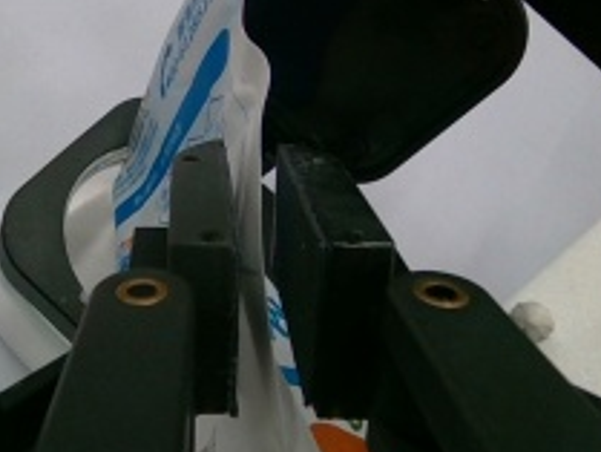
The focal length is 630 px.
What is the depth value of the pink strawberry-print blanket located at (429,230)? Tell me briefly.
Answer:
I can't answer that: there isn't a pink strawberry-print blanket in the photo.
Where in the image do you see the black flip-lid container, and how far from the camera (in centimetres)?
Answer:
(358,27), 16.8 cm
